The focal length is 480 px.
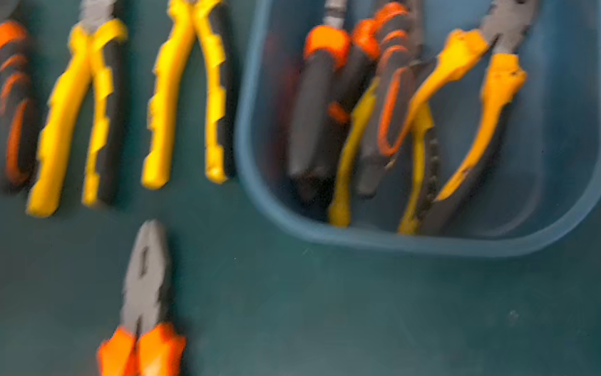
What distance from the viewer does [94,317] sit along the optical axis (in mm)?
301

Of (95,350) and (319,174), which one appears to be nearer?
(319,174)

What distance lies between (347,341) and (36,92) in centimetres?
27.9

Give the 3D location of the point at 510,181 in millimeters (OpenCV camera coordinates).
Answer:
(118, -3, 258)

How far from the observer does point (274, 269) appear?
281 mm

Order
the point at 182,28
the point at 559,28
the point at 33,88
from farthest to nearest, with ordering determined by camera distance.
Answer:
the point at 33,88
the point at 182,28
the point at 559,28

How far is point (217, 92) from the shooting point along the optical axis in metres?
0.302

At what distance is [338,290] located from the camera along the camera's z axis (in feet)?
0.879

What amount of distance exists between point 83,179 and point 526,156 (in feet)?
0.921

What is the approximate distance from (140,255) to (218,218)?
48 millimetres

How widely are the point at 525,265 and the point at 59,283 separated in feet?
0.912

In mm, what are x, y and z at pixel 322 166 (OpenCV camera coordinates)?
(13, -10, 245)

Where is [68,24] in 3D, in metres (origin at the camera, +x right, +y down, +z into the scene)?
(-0.175, -0.116, 0.376)

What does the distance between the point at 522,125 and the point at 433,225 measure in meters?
0.081

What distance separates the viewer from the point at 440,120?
28.0 cm

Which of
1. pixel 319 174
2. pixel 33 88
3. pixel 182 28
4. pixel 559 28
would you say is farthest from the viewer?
pixel 33 88

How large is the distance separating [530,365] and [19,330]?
29.7cm

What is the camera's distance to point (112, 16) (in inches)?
13.60

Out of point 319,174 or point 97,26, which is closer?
point 319,174

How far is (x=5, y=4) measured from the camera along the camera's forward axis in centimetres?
38.1

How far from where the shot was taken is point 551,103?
261mm

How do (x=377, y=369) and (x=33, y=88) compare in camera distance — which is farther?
(x=33, y=88)

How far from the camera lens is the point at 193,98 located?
33.0 centimetres
